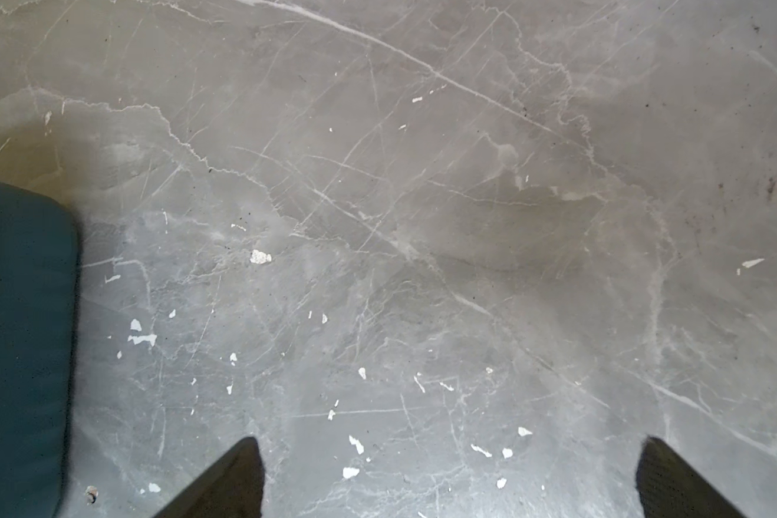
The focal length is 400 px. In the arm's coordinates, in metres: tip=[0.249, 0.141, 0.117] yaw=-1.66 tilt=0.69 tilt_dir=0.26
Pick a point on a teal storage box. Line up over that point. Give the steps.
Teal storage box: pixel (2, 500)
Where the gripper would land: (502, 382)
Error right in the image ≈ -0.280 m
Error up in the image ≈ -0.069 m
Image right, in the arm's axes = (cos(yaw), sin(yaw)) = (cos(-1.66), sin(-1.66)) = (-0.089, -0.996)
Image up, in the arm's axes = (-sin(yaw), cos(yaw)) = (0.996, -0.089)
Move = error right * image right + error up * image up = -0.280 * (-0.089, -0.996) + (-0.069) * (0.996, -0.089) = (-0.044, 0.285) m
Target = tip + move = (0.249, 0.141) + (-0.044, 0.285) = (0.205, 0.426) m
Distance to move = sqrt((-0.044)^2 + 0.285^2) = 0.288 m
Lined up to begin with (within 0.02 m)? 0.288 >= 0.02, so no
